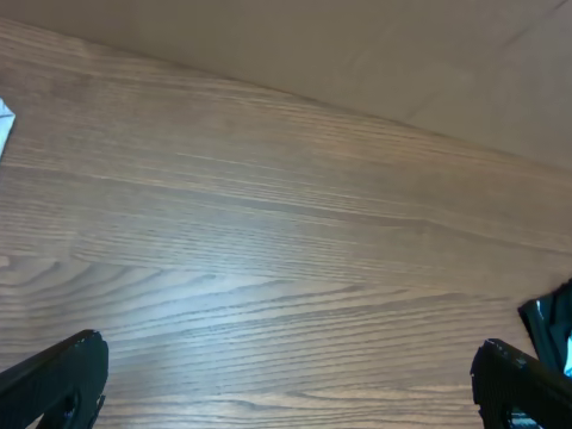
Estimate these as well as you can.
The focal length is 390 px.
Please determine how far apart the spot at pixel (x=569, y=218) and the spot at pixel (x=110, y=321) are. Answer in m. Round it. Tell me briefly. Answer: 0.77 m or so.
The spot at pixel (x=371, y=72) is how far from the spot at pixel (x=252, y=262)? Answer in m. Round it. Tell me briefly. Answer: Roughly 0.28 m in a straight line.
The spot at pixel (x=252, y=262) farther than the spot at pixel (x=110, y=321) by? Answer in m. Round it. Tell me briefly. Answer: The spot at pixel (x=252, y=262) sits 0.07 m further back.
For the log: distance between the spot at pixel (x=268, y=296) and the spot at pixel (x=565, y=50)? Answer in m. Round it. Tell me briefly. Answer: About 0.44 m.
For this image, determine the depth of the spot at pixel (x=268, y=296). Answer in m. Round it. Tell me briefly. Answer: Around 0.43 m.
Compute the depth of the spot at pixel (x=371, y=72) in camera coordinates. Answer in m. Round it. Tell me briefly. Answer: It's roughly 0.48 m from the lens.
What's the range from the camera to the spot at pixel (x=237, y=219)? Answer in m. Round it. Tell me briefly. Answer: The depth is 0.45 m.
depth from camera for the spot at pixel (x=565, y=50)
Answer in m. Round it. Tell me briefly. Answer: 0.43 m.
